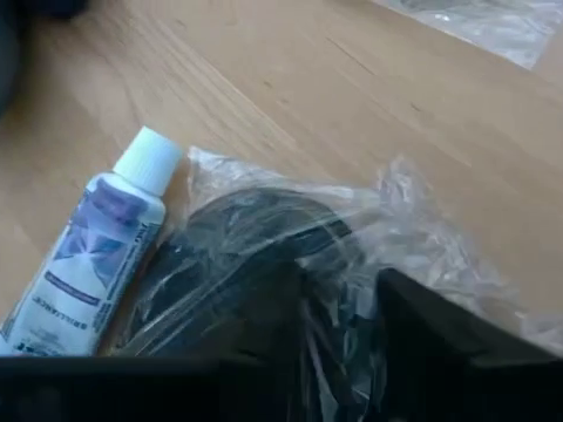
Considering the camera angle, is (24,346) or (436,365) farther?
(24,346)

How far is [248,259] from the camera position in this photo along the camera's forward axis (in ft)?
0.402

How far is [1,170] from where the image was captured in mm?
121

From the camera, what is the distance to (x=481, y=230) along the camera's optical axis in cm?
10.6

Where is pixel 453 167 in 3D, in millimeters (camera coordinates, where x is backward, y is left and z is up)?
(-105, -48, 12)

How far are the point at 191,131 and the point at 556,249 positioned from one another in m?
0.107

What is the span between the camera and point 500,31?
0.350 feet

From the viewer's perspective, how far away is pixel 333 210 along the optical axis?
0.120 meters

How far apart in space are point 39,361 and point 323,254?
89mm

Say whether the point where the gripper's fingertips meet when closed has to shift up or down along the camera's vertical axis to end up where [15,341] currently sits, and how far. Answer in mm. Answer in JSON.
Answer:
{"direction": "down", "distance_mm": 18}

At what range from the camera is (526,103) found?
10.2 cm

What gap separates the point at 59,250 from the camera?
116 mm

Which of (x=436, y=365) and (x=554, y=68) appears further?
(x=554, y=68)

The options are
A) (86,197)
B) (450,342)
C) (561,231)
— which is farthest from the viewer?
(86,197)

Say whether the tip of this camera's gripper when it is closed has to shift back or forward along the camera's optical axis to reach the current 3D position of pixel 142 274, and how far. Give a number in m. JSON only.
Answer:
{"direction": "forward", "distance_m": 0.022}

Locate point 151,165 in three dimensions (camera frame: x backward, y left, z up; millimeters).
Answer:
(-118, 40, 14)

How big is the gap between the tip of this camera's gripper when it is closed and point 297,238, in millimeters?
19

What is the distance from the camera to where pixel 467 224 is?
0.352 ft

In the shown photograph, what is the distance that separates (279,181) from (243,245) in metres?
0.024

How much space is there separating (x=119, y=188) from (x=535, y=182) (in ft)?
0.391

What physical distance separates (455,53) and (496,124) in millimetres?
24

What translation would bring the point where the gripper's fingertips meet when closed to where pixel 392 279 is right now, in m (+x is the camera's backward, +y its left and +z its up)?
(0.018, -0.012, 0.003)

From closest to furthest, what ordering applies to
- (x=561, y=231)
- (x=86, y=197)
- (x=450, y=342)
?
(x=450, y=342)
(x=561, y=231)
(x=86, y=197)

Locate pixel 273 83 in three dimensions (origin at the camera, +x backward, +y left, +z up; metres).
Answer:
(-0.112, 0.002, 0.037)

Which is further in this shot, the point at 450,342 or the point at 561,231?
the point at 561,231

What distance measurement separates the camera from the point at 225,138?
0.113 m

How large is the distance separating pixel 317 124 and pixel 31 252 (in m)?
0.094
